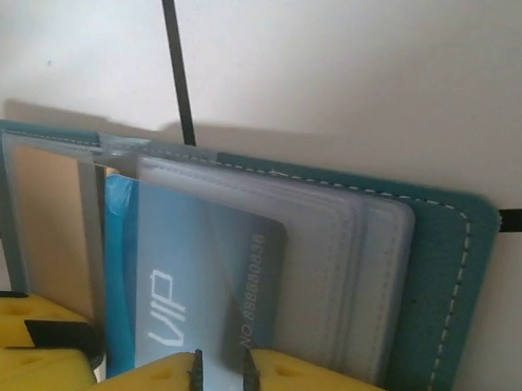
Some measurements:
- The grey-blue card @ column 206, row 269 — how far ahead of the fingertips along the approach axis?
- I'd say 13 millimetres.
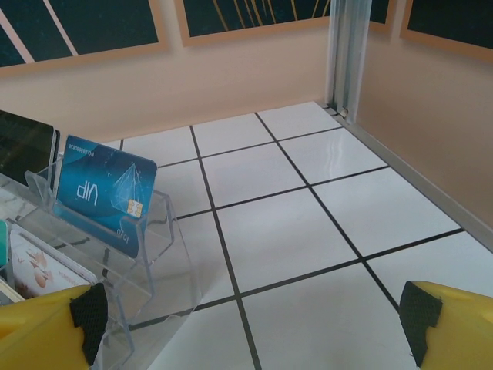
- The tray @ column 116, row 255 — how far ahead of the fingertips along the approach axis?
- I'd say 64 millimetres.
